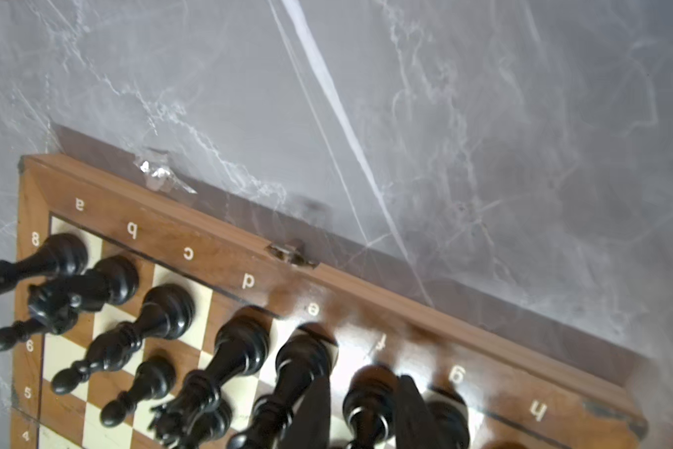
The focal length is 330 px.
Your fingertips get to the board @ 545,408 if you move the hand 5.8 cm right, 1.2 cm down and 0.3 cm forward.
